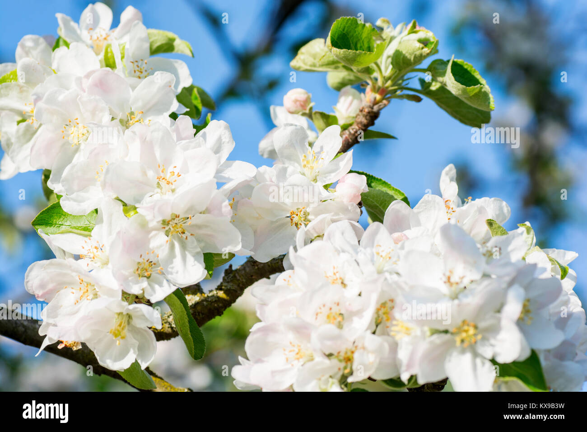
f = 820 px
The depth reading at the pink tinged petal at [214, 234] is 0.32 m.
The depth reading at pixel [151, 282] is 0.32 m.
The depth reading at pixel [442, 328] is 0.29 m.
